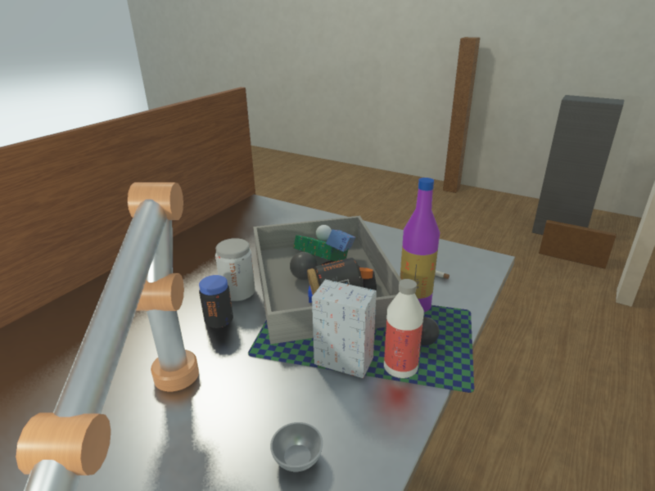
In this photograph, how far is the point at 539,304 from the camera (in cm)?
240.8

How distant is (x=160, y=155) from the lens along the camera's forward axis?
1267mm

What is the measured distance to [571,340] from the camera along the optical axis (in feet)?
7.10

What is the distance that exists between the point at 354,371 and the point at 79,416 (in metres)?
0.48

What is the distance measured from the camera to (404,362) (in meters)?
0.84

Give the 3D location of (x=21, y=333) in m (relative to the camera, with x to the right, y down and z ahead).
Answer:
(-0.657, 0.189, 0.994)

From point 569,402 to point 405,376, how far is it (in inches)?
52.39

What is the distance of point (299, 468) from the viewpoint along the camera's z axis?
0.67m

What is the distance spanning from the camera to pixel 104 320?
59.4 centimetres

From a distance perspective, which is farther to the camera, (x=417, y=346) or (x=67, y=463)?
(x=417, y=346)

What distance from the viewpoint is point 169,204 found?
29.37 inches

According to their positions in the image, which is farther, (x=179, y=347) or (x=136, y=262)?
(x=179, y=347)

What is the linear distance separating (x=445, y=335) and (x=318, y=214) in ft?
2.19

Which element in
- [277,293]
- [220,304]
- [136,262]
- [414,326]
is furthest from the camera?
[277,293]

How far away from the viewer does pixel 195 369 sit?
85.7 centimetres

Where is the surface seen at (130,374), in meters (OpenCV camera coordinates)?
(-0.376, 0.246, 0.883)

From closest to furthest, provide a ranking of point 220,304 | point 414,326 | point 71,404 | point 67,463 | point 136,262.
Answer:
1. point 67,463
2. point 71,404
3. point 136,262
4. point 414,326
5. point 220,304

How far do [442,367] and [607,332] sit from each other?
1.74m

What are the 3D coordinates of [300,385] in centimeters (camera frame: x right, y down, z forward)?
(-5.1, 25.8, 85.4)

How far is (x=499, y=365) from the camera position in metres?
2.02

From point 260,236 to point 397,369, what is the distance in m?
0.58

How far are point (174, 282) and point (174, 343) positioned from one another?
121mm
